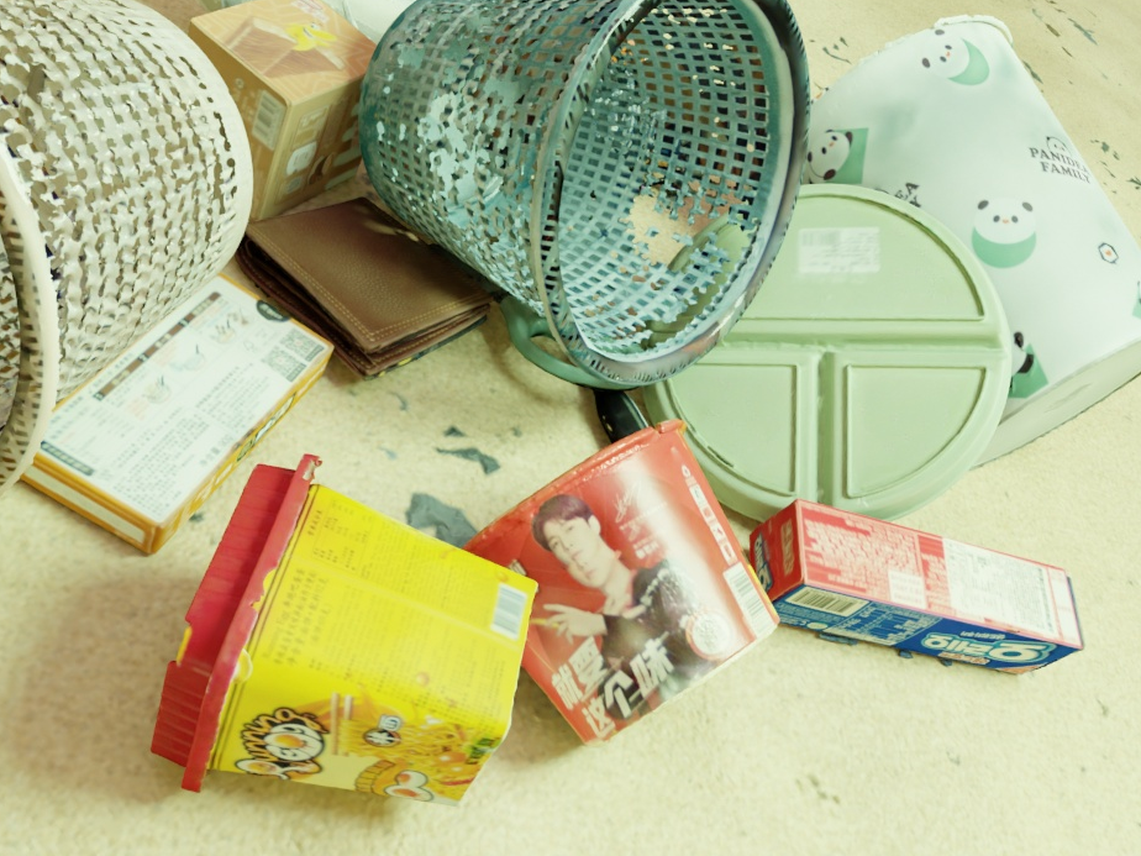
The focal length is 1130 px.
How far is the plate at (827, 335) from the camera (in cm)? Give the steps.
Endpoints: (956, 238), (740, 515)
Real span ≈ 21.7 cm
Span in the image = √((956 - 740)² + (515 - 238)²) = 351 px
Distance = focal length · real span / span in the image = 1130 · 21.7 / 351 = 69.9 cm
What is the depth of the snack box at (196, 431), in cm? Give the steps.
Endpoints: (269, 305), (77, 513)
Real span ≈ 13.9 cm
Span in the image = √((269 - 77)² + (513 - 305)²) = 283 px
Distance = focal length · real span / span in the image = 1130 · 13.9 / 283 = 55.5 cm
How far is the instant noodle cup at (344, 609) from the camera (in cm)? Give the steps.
Endpoints: (327, 486), (185, 789)
Real span ≈ 13.6 cm
Span in the image = √((327 - 185)² + (789 - 486)²) = 335 px
Distance = focal length · real span / span in the image = 1130 · 13.6 / 335 = 45.9 cm
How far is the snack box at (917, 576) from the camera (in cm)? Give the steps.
Endpoints: (750, 550), (1080, 633)
Real span ≈ 20.4 cm
Span in the image = √((1080 - 750)² + (633 - 550)²) = 340 px
Distance = focal length · real span / span in the image = 1130 · 20.4 / 340 = 67.8 cm
